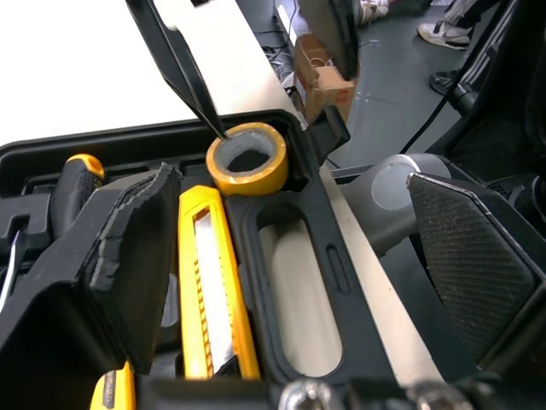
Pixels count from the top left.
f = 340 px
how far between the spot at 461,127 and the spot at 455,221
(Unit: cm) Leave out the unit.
56.7
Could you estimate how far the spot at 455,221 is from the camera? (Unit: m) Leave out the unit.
0.077
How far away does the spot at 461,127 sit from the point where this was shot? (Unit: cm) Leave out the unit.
55.5
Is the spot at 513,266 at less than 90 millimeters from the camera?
Yep.
